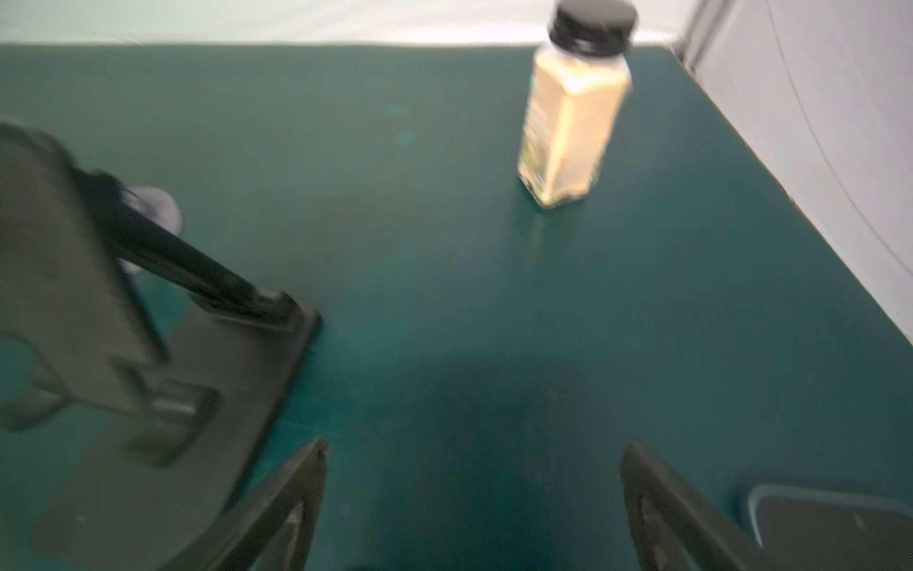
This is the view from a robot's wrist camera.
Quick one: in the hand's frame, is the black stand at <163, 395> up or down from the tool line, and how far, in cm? Move 0.4 centimeters up.
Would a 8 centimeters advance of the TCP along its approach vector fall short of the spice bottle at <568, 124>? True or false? True
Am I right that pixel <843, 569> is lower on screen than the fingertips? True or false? True.
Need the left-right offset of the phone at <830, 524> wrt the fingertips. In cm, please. Estimate: 14.4 centimeters right.
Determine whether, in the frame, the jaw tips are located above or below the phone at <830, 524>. The jaw tips appear above the phone at <830, 524> in the frame.
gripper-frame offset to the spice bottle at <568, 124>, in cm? Go 5.6 centimeters right, 7.8 centimeters up and 13.4 centimeters forward.
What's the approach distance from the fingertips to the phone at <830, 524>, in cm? The phone at <830, 524>: 0.9 centimeters.
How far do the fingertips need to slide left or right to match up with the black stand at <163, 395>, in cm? Looks like 10.5 centimeters left.
